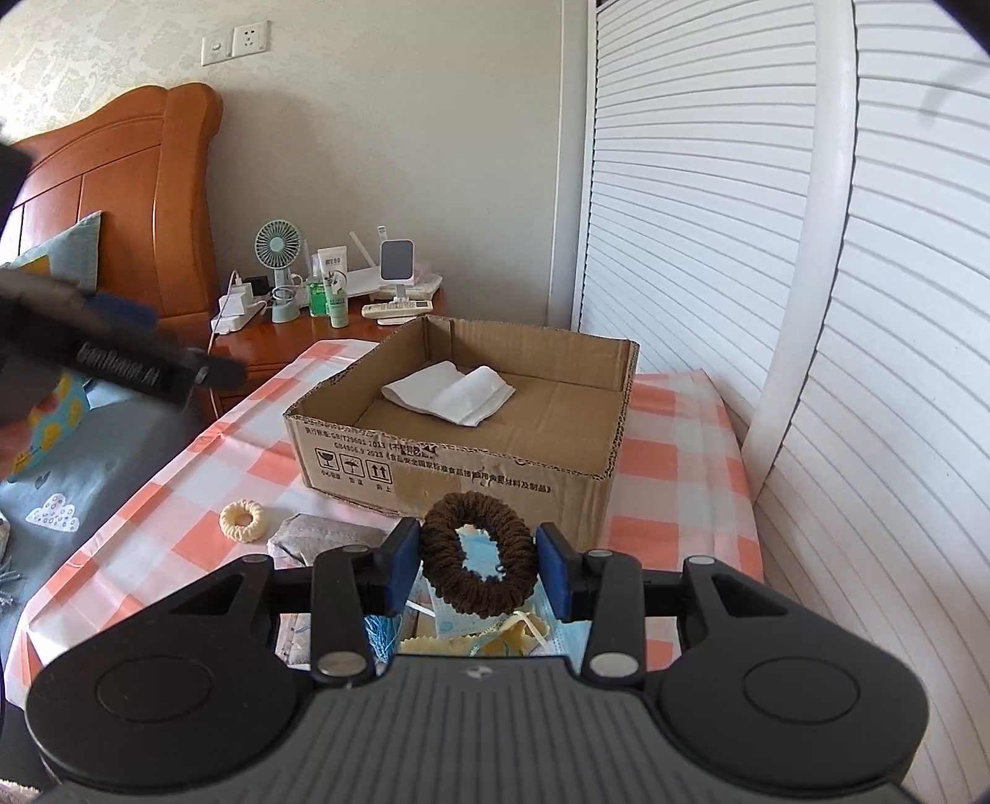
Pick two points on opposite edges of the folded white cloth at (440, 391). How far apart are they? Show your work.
Physical size ~ 12.4 cm
Endpoints: (387, 384), (506, 400)
Size in pixels = sqrt((506 - 387)**2 + (400 - 384)**2) = 120 px
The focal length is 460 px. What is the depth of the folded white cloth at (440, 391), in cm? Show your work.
Depth = focal length * physical size / size in pixels = 460 * 12.4 / 120 = 47.5 cm
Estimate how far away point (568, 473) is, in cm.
28.1
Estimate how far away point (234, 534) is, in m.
0.324
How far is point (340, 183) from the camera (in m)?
0.930
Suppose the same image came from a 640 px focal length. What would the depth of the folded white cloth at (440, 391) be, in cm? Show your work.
Depth = focal length * physical size / size in pixels = 640 * 12.4 / 120 = 66.1 cm
